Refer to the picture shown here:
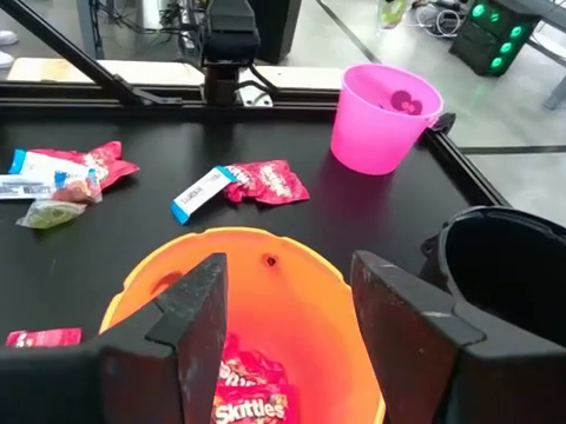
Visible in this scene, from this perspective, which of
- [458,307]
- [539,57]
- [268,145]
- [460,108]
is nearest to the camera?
[458,307]

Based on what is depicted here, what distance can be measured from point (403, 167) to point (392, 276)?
0.577 meters

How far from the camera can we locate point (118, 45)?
235.1 cm

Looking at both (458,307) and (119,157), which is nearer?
(458,307)

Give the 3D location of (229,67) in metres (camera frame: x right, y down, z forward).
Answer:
(-0.083, -0.223, 0.587)

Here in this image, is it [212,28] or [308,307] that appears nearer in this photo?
[308,307]

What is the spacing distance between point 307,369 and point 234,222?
211 millimetres

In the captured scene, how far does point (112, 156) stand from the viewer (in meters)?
0.497

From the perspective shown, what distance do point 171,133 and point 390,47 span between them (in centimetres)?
317.9

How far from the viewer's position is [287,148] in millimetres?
610

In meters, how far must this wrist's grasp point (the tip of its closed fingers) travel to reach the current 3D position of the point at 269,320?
0.247

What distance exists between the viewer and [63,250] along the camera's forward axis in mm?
402

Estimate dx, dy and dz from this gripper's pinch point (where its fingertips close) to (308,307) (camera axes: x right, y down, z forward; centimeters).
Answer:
(1.8, 5.9, 20.3)

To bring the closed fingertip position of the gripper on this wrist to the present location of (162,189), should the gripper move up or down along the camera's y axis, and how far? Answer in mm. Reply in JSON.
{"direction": "up", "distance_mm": 48}

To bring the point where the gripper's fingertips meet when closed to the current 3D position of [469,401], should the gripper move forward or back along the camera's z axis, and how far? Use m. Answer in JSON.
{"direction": "back", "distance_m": 0.049}

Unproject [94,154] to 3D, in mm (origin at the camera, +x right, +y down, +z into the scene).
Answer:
(-249, -76, 490)

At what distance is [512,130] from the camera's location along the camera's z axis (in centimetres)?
265.2

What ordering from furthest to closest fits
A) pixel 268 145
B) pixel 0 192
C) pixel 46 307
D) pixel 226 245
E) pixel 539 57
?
pixel 539 57
pixel 268 145
pixel 0 192
pixel 46 307
pixel 226 245

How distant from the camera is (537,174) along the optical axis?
7.598 ft

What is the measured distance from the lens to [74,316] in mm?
354

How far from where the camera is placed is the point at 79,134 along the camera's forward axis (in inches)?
21.13

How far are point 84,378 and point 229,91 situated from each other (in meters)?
0.615

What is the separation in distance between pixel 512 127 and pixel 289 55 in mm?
1600

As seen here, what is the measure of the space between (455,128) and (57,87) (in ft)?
8.038

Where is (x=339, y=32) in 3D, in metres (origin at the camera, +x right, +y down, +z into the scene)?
(0.474, -1.544, 3.334)

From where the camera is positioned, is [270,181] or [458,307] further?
[270,181]

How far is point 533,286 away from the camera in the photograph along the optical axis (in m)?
0.410
